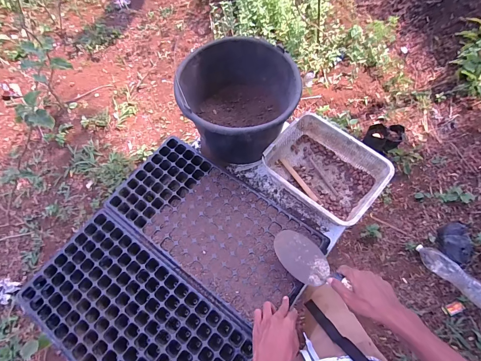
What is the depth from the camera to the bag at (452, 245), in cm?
131.8
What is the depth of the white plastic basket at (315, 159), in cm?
76.5
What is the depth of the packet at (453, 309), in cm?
121.7
